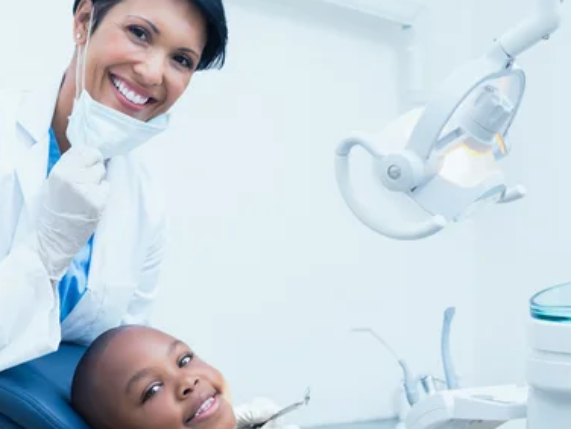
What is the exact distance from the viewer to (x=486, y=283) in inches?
120

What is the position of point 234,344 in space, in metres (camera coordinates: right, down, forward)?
(-0.14, 0.35, 2.42)

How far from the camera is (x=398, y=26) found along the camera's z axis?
2.93 metres

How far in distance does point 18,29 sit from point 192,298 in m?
0.79

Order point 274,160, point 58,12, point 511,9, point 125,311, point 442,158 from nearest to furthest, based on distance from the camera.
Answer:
point 442,158 < point 125,311 < point 58,12 < point 274,160 < point 511,9

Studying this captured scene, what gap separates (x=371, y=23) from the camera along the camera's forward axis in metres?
2.86

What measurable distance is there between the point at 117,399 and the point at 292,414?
1380 mm

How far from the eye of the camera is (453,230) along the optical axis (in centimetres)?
304

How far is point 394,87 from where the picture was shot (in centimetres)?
292

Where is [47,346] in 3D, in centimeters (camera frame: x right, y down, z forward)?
(-33, 18, 122)

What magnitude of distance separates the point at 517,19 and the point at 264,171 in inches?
42.1

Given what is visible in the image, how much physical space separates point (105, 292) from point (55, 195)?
0.84 feet

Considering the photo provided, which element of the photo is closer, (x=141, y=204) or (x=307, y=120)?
(x=141, y=204)

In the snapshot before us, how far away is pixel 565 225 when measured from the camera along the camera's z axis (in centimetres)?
283

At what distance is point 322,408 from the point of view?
2.63m

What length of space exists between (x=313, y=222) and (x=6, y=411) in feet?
5.17

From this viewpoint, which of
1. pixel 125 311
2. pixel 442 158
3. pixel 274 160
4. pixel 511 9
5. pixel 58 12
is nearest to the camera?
pixel 442 158

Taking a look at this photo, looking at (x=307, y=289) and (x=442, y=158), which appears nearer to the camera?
(x=442, y=158)

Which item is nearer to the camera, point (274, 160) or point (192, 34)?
point (192, 34)

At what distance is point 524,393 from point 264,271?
1.18 metres

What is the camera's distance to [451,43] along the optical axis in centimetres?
306

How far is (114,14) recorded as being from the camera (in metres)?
1.41

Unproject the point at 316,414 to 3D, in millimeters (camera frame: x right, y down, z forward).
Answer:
(90, 579, 2623)
